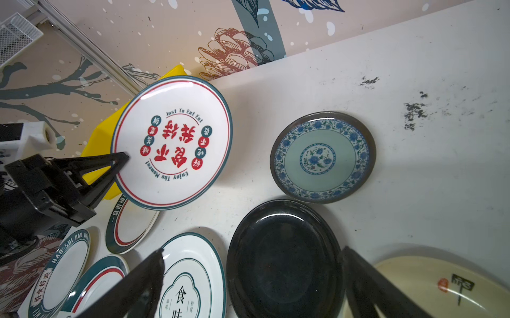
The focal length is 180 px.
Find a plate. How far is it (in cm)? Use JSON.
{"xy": [177, 140], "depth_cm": 27.5}
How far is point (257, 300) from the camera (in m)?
0.221
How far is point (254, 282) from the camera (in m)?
0.236
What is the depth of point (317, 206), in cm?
25.0
